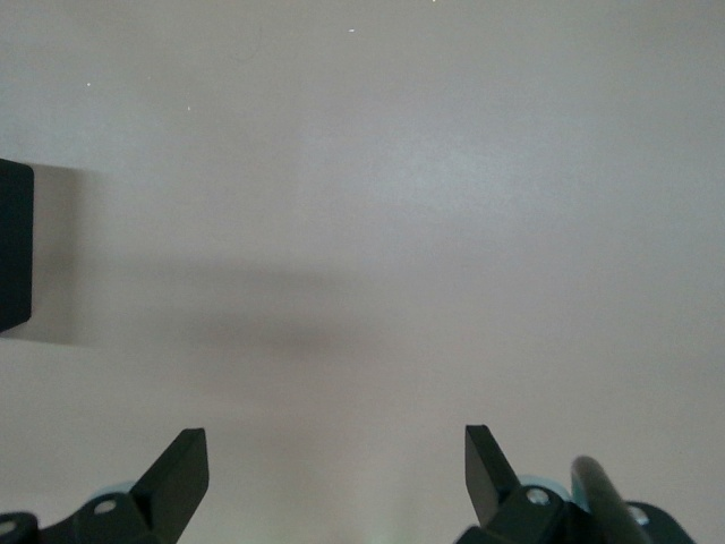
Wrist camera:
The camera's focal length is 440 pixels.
Operator: From where this photo was taken, how far away is the surface at (586, 431)?
Robot: 639 mm
Operator: From where this photo was taken, how far away is the surface at (655, 433)?
Robot: 638 mm
Operator: From where this photo was taken, how far away is the surface at (612, 168)?
Robot: 587 mm
Operator: From where this photo was taken, how far away is the surface at (9, 211)?
Robot: 558 mm
